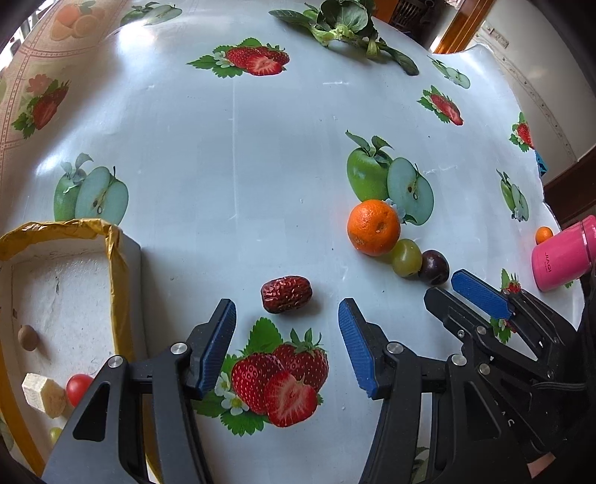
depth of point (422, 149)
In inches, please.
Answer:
Around 7.3in
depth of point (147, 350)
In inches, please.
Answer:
Around 4.5in
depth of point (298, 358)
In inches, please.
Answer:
Around 5.1in
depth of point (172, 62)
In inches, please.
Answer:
Around 5.7in
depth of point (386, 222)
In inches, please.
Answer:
Around 5.1in
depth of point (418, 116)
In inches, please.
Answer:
Around 7.7in
